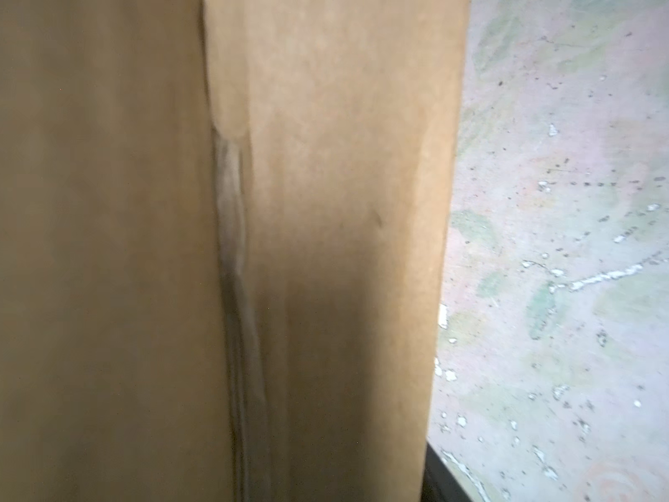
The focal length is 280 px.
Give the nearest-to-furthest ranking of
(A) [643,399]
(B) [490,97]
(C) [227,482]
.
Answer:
1. (C) [227,482]
2. (A) [643,399]
3. (B) [490,97]

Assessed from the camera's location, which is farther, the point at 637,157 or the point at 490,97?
the point at 490,97

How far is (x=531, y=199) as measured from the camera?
187mm

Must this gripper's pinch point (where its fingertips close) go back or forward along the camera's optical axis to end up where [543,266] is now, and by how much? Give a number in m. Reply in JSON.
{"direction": "forward", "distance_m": 0.092}

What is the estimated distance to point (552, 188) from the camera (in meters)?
0.182

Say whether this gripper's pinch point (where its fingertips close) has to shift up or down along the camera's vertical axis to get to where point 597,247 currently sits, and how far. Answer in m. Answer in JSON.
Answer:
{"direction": "up", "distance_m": 0.060}

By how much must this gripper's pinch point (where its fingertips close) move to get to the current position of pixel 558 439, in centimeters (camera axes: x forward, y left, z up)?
(8.2, -14.4, -5.2)

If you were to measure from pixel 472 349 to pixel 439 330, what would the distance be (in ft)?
0.079

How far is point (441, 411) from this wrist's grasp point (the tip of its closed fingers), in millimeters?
153

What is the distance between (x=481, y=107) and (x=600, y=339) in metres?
0.155

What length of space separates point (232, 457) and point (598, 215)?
0.218 m

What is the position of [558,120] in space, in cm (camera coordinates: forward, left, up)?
(18.3, -13.7, 7.4)

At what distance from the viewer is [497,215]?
19.6 centimetres

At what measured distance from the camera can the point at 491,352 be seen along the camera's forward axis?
0.193m

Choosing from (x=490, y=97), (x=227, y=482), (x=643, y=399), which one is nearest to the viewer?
(x=227, y=482)

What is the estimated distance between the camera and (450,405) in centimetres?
20.3

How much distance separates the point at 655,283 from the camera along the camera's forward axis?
157 mm

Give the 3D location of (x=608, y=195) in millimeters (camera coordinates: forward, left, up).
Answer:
(169, -157, 29)

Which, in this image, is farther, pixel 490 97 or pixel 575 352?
pixel 490 97

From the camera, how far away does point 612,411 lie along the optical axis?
16.1 cm

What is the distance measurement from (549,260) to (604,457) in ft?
0.364

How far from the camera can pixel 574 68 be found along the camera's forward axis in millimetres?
181

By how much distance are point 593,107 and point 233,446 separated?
0.787ft

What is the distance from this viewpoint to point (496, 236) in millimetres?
196

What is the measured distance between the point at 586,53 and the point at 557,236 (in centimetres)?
10.0

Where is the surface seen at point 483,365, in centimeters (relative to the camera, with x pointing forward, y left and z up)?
(19.4, -10.4, -7.5)
